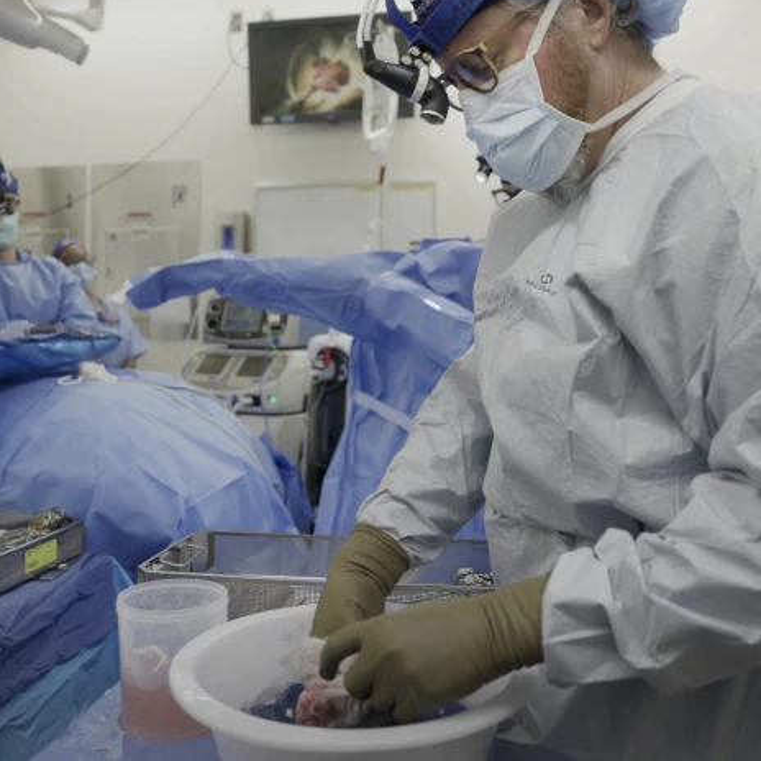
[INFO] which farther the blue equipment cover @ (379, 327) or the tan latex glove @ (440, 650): blue equipment cover
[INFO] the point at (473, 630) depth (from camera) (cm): 90.6
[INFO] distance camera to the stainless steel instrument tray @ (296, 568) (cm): 163.2
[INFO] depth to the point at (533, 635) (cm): 89.9
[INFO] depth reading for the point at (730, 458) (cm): 87.6
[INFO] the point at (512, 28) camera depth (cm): 113.4
